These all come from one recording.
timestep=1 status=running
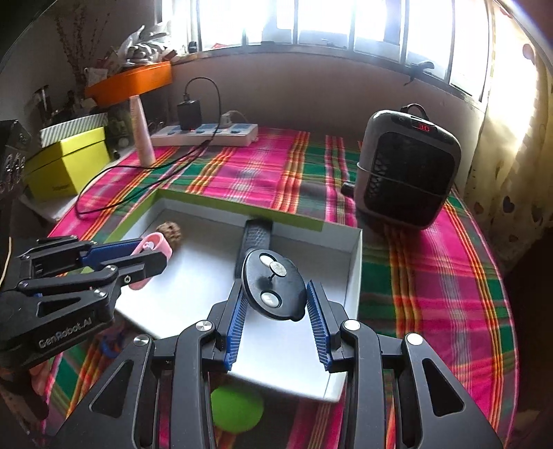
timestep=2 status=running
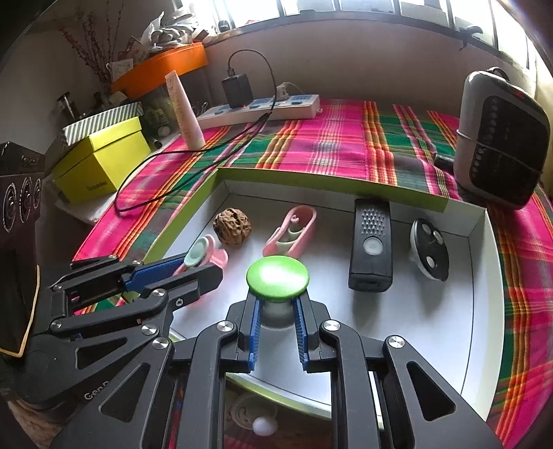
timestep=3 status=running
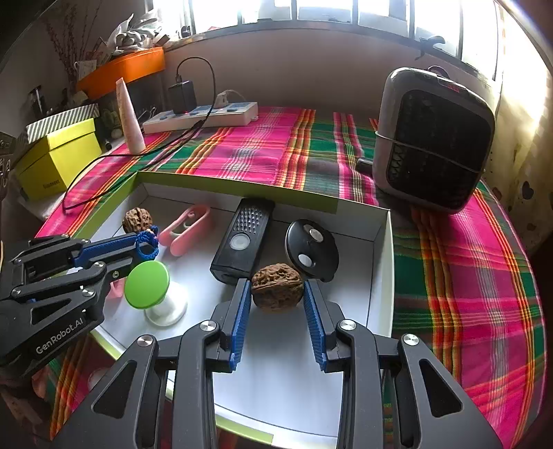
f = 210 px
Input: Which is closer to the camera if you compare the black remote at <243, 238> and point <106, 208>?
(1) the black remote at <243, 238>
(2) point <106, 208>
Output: 1
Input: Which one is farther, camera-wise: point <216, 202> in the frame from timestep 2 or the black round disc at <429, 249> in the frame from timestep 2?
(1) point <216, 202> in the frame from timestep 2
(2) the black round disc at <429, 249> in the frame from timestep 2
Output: 1
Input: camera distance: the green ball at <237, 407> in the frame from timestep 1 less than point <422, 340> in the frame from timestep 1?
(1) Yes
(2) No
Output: 2
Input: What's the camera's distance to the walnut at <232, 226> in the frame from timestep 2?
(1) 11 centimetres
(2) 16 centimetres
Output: 2
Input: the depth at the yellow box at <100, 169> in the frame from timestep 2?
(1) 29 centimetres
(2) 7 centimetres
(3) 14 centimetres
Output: 1
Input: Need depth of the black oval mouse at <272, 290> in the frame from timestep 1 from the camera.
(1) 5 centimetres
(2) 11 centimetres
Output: 2
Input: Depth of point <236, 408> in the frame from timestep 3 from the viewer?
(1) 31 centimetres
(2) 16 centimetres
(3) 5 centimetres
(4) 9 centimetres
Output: 4
